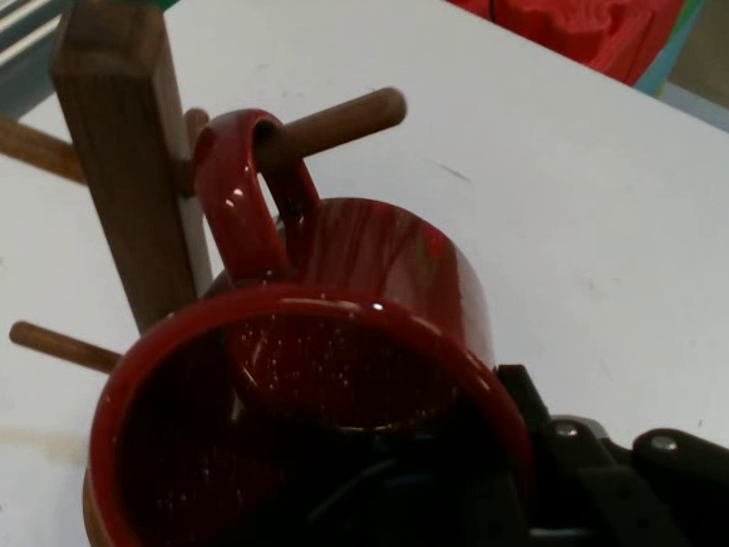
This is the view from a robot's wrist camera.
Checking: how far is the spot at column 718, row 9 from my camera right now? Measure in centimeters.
159.3 cm

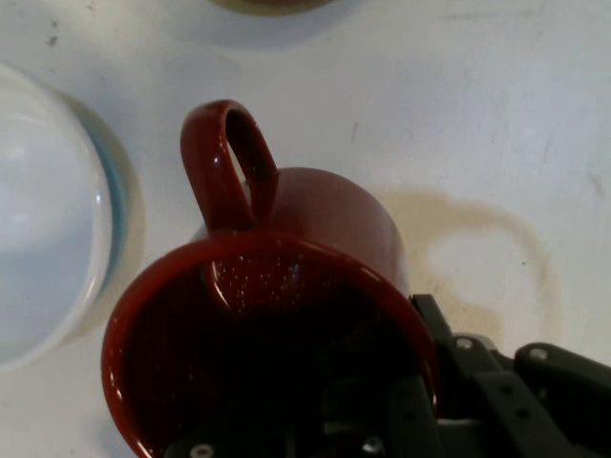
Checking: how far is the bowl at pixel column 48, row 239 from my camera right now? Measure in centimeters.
32.4 cm

